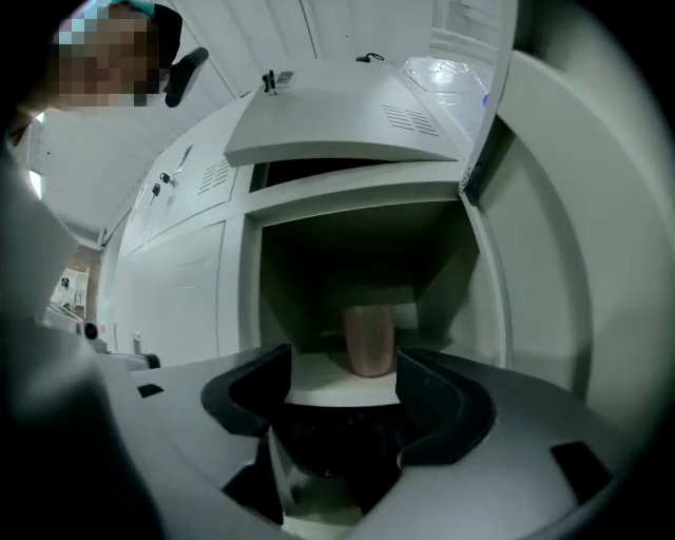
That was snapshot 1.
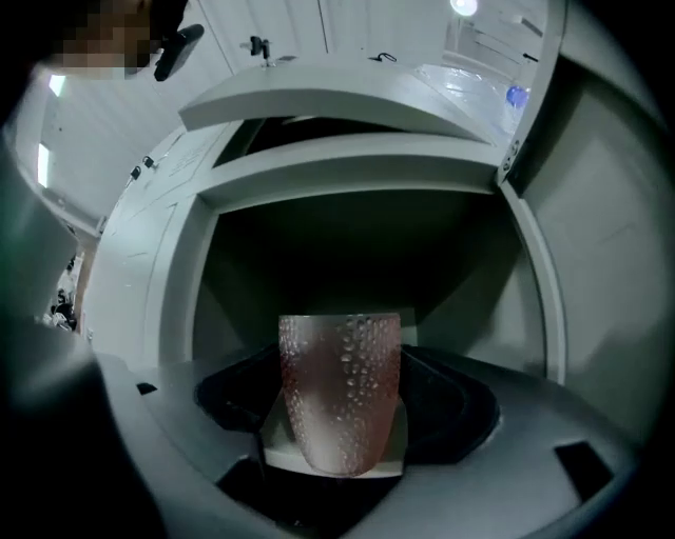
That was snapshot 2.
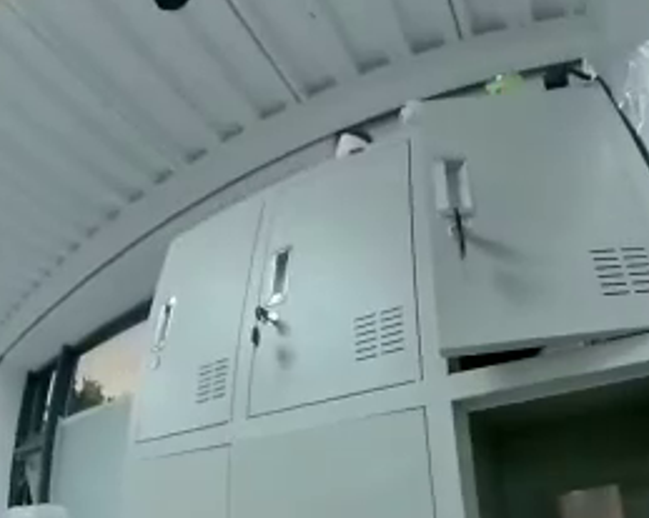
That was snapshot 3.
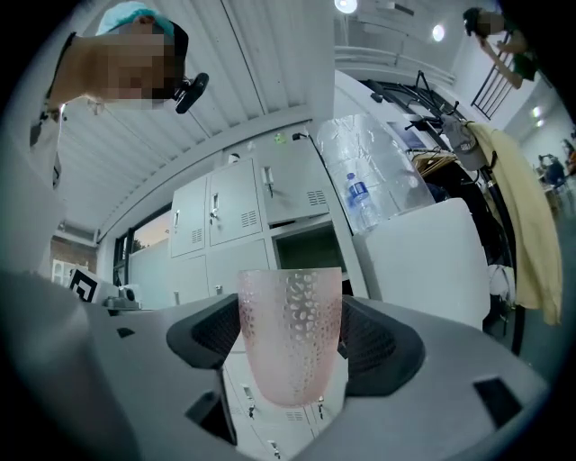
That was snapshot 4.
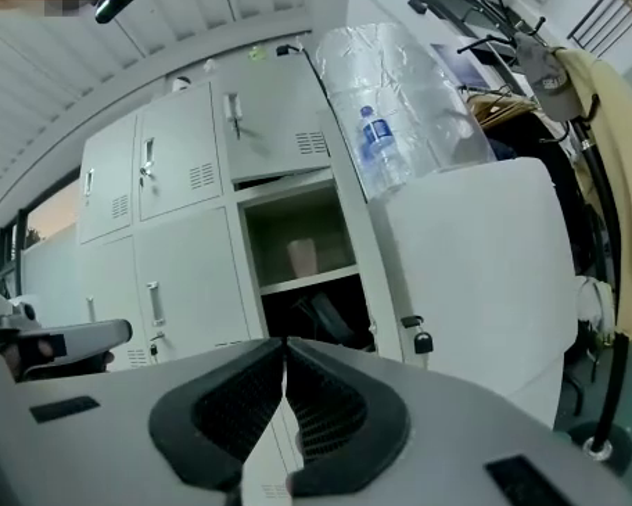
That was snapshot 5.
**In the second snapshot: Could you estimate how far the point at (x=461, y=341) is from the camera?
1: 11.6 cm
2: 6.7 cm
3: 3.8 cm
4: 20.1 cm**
4

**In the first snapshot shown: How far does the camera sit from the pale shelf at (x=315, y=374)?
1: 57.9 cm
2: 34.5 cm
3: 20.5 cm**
3

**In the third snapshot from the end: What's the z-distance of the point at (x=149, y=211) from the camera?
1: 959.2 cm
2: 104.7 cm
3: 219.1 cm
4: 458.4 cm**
3

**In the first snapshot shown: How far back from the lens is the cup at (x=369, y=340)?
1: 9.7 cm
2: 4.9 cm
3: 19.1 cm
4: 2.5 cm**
3

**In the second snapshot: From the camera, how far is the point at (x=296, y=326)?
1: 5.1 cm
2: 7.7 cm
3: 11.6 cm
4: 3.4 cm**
2

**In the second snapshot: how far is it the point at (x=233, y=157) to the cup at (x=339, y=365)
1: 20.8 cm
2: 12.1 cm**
1

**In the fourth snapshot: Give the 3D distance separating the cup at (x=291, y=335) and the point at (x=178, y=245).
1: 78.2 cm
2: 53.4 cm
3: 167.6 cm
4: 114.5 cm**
1

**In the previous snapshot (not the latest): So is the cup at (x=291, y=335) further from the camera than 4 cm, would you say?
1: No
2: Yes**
2

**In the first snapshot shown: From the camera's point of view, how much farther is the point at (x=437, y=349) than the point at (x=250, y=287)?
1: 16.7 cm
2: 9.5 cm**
2

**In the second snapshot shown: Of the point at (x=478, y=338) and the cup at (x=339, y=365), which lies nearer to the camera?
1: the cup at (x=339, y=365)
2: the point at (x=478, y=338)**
1

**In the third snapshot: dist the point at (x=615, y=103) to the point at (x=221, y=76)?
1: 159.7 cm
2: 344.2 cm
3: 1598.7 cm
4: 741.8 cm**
1

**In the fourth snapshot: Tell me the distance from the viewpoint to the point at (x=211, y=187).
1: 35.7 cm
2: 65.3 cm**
2

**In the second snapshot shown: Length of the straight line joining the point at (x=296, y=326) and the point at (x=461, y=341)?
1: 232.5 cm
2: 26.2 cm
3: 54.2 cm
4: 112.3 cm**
2

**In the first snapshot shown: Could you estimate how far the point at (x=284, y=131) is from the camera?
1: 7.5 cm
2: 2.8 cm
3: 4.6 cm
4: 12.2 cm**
4

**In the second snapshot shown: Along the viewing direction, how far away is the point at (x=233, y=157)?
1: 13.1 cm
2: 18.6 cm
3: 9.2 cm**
1

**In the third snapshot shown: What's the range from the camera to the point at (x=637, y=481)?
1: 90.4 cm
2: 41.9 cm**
2

